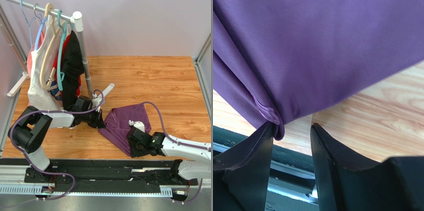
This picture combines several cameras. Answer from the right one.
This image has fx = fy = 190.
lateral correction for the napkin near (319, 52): right
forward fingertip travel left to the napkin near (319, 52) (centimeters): 2.0
